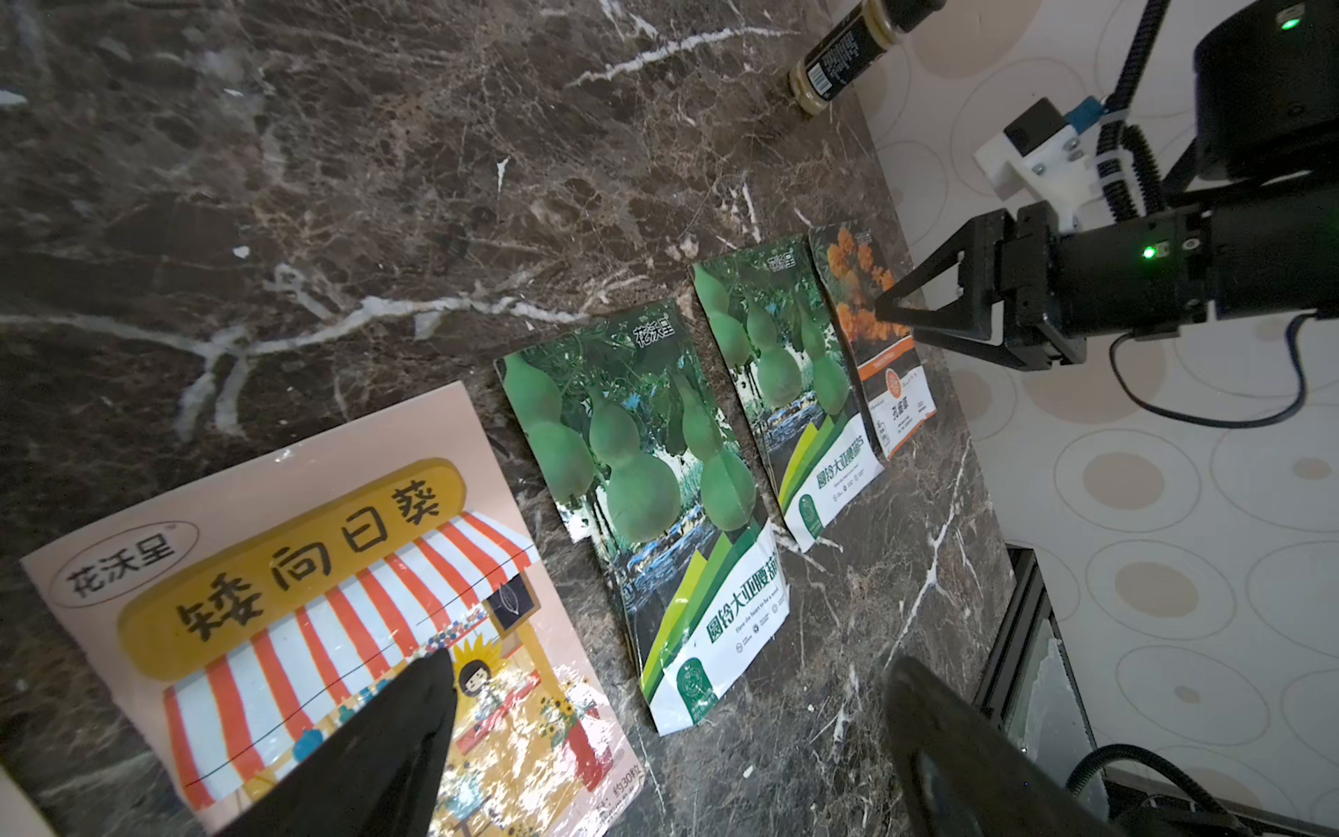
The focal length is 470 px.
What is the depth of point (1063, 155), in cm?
28.2
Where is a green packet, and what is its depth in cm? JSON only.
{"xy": [630, 437], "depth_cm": 21.9}
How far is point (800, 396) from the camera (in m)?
0.31
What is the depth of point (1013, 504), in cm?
53.9
